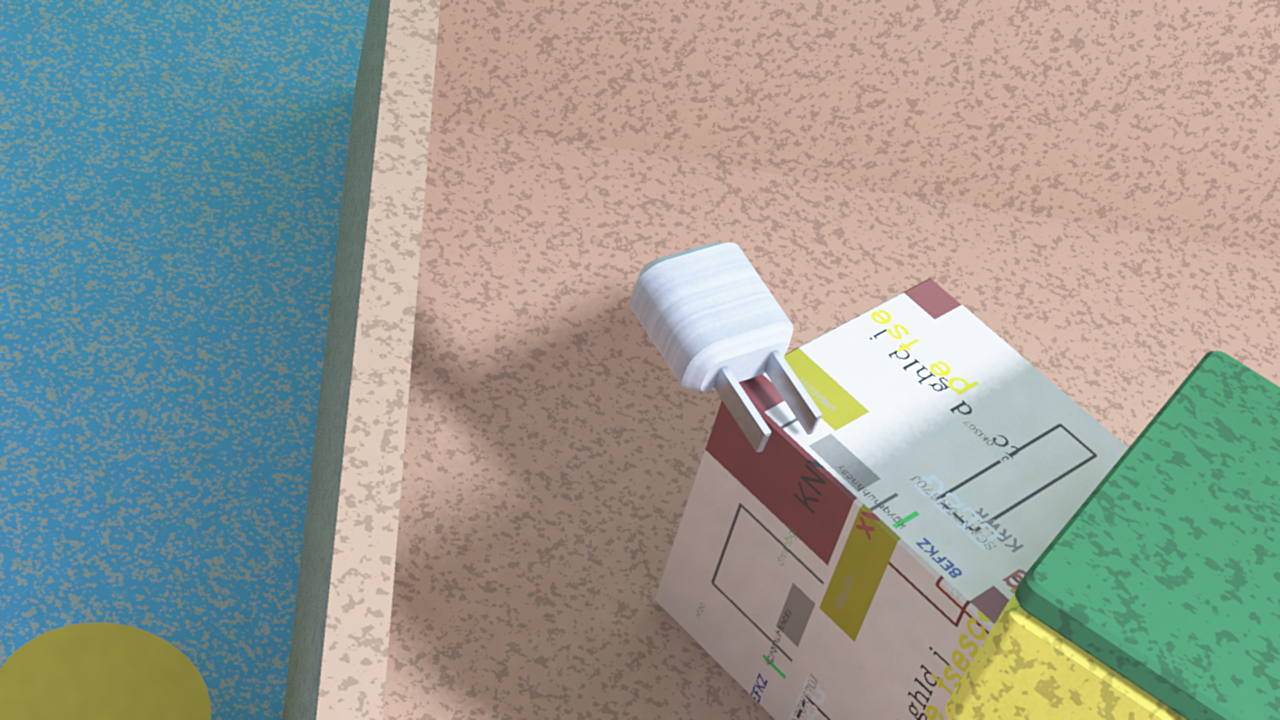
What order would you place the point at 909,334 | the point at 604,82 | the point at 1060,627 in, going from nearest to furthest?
the point at 1060,627 < the point at 909,334 < the point at 604,82

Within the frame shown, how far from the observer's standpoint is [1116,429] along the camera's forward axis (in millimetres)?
659

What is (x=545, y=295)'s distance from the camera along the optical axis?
64.9cm

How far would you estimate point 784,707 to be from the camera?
1.849ft

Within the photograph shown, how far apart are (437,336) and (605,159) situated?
88 mm

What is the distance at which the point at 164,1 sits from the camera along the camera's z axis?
2.311 feet

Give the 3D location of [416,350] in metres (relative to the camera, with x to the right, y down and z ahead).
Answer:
(-0.054, -0.002, 0.626)

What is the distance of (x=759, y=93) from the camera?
683 mm

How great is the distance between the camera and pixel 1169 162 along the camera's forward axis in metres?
0.701

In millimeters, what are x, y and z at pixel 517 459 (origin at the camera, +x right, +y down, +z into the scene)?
(-29, 24, 608)

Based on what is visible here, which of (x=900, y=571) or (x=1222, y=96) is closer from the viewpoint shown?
(x=900, y=571)

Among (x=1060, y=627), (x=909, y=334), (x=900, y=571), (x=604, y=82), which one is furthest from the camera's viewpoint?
(x=604, y=82)

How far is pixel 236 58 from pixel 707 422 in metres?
0.171

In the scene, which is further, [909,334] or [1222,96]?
[1222,96]

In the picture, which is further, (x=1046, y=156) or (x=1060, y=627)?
(x=1046, y=156)

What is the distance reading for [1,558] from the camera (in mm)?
559

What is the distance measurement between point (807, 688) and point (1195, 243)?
0.229 m

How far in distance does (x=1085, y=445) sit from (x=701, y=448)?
112 millimetres

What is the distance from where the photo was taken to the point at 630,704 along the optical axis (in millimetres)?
563

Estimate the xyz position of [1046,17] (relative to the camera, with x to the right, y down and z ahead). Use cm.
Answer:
(10.5, -8.9, 66.6)

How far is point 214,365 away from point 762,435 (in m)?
0.159

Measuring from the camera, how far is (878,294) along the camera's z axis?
677 mm

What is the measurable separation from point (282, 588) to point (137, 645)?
6.4cm
